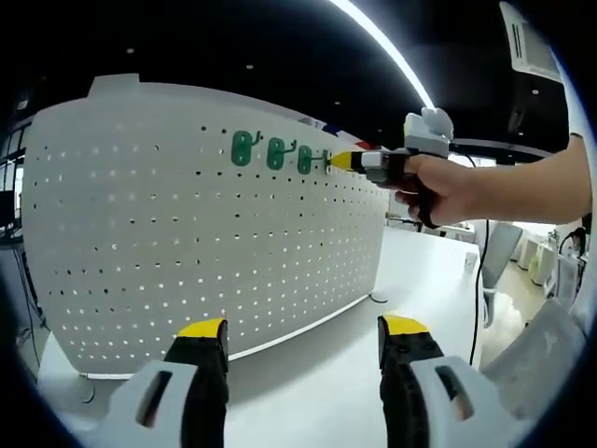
Question: quick q: the surface at (448, 204) under 19 inches from the cam? Return JSON.
Answer: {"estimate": true}

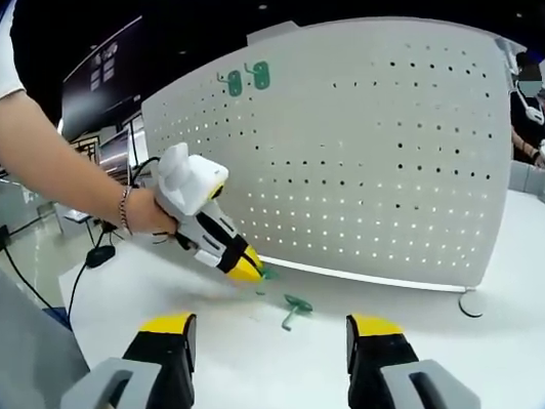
Question: quick q: the surface at (357, 92) under 20 inches from the cam? Return JSON.
Answer: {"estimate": true}

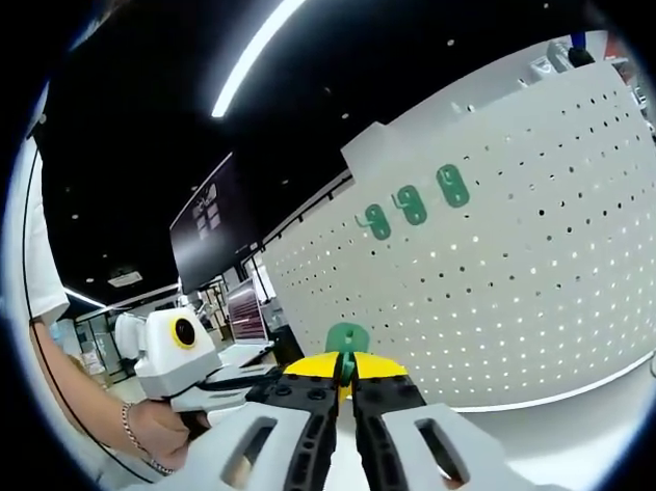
Question: quick q: the surface at (366, 298) under 6 inches from the cam? Return JSON.
Answer: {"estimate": false}

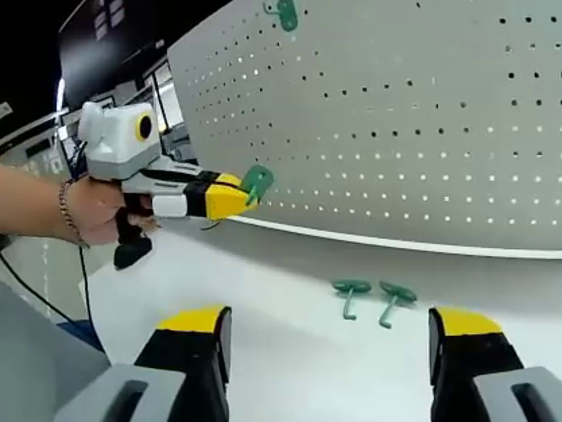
Question: quick q: the surface at (245, 206) under 25 inches from the cam? Return JSON.
Answer: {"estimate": true}

